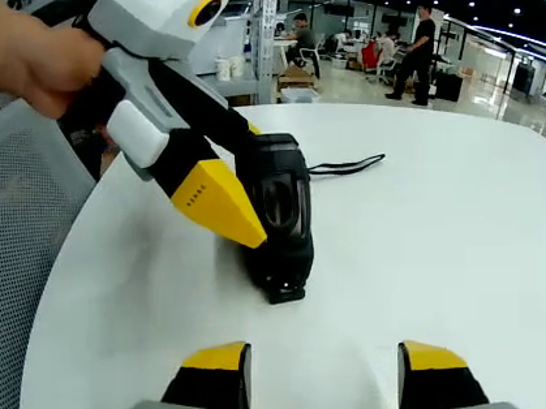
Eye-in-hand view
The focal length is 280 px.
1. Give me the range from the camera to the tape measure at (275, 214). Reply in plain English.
The estimated depth of the tape measure at (275, 214) from the camera is 0.164 meters.
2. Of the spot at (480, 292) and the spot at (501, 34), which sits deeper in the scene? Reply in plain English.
Between the spot at (480, 292) and the spot at (501, 34), the greater distance from the camera belongs to the spot at (501, 34).
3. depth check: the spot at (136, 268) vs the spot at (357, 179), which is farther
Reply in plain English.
Comparing the spot at (357, 179) and the spot at (136, 268), the more distant object is the spot at (357, 179).
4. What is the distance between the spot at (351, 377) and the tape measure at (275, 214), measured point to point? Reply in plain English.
Measured point to point, the spot at (351, 377) and the tape measure at (275, 214) are 0.107 meters apart.
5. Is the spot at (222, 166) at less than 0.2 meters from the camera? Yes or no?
yes
